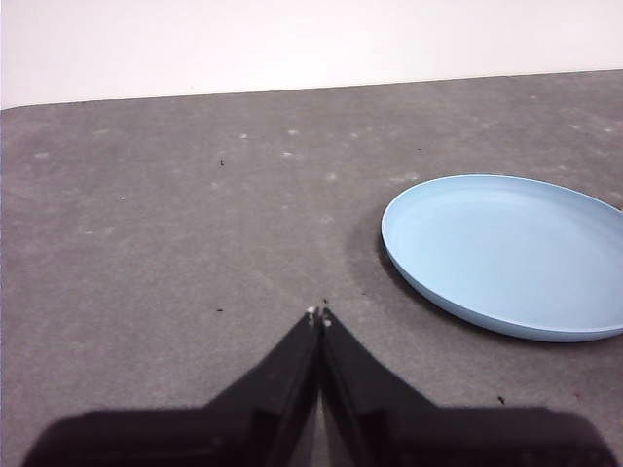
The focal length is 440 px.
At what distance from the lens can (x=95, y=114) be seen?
647mm

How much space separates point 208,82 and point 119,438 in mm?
743

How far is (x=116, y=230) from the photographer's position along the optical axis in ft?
1.269

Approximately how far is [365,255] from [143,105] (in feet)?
1.626

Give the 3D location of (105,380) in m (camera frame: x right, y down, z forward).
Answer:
(-0.122, 0.084, 0.254)

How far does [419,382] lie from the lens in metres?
0.253

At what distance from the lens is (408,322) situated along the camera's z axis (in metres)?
0.293

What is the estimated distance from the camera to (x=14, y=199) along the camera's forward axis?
17.09 inches

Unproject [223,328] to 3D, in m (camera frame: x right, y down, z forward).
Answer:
(-0.062, 0.062, 0.288)

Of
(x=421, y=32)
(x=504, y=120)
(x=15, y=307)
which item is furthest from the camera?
(x=421, y=32)

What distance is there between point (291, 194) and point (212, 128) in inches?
8.53

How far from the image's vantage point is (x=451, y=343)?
27.8 centimetres

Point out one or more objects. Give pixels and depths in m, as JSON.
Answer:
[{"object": "plate", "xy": [506, 252], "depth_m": 0.349}]

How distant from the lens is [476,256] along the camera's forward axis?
34.7cm

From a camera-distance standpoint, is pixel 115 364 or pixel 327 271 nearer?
pixel 115 364

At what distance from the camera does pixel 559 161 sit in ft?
1.665

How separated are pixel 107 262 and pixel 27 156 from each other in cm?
27.4

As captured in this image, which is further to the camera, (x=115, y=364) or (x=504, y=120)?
(x=504, y=120)
